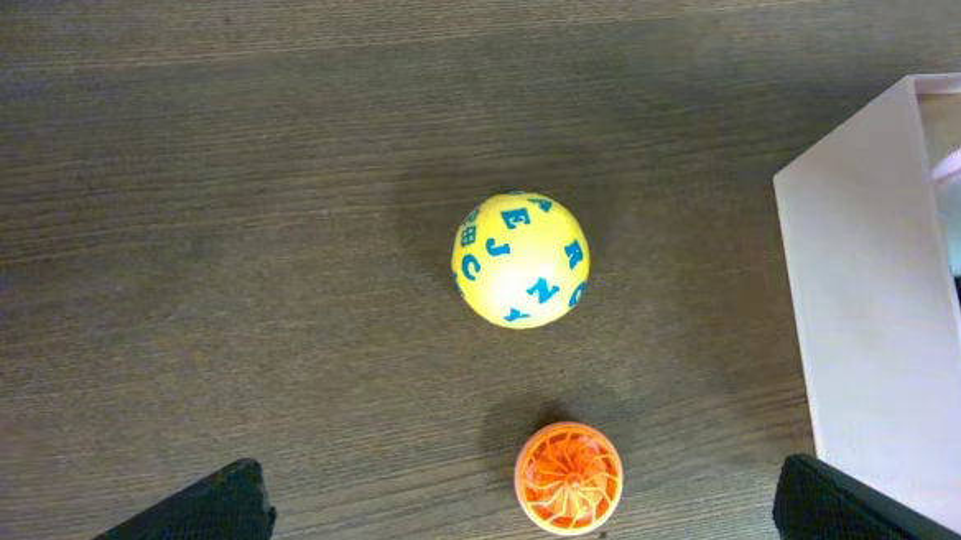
Vertical direction in the photo, the lettered yellow ball to the orange ribbed disc toy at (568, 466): down.
Direction to move the gripper sideways, away from the orange ribbed disc toy: left.
